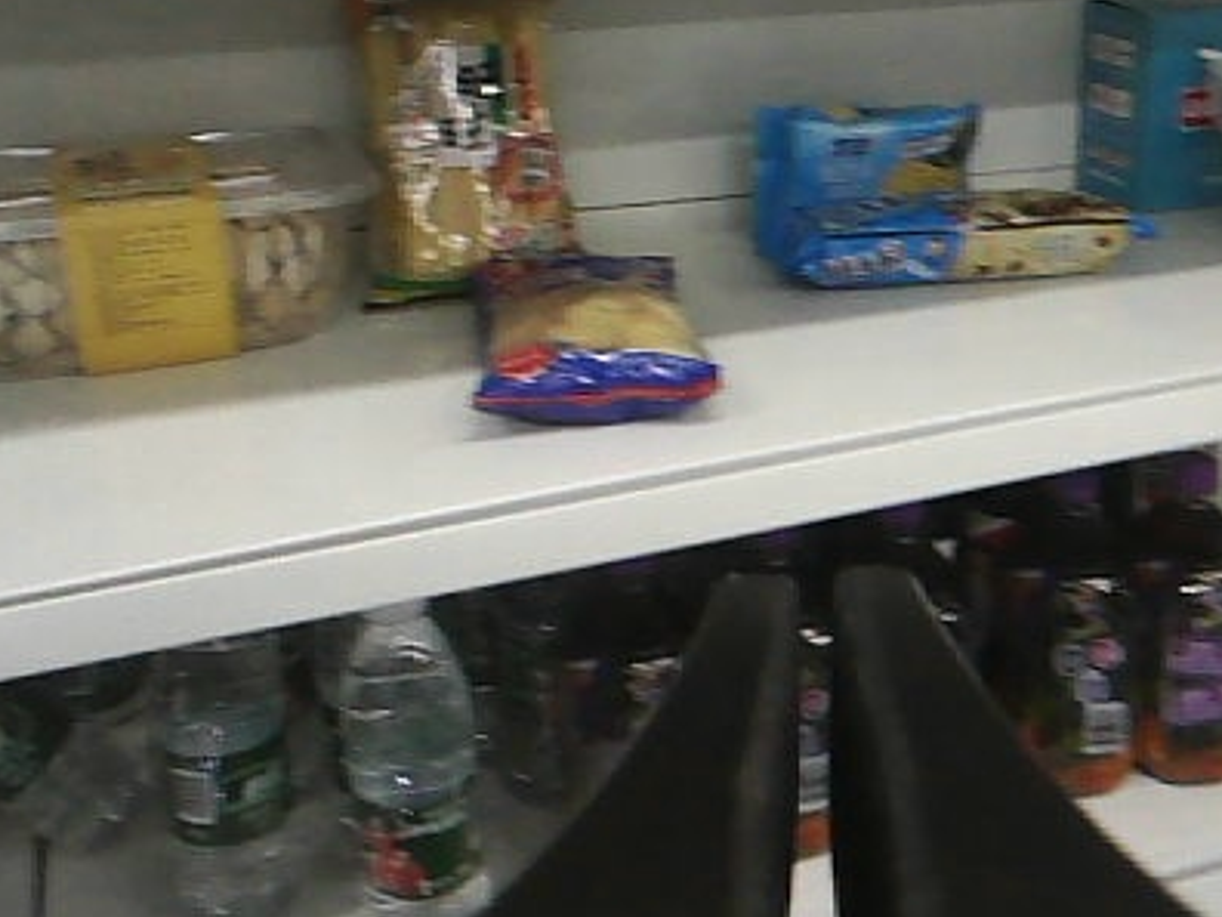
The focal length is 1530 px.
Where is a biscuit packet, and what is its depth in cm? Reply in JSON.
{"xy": [448, 32], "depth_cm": 89.0}
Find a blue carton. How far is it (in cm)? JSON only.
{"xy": [1155, 152], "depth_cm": 109.3}
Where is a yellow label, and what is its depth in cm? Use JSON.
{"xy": [146, 254], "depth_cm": 75.7}
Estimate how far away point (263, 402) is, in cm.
75.0
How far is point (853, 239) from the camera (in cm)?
91.7
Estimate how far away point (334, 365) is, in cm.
79.4
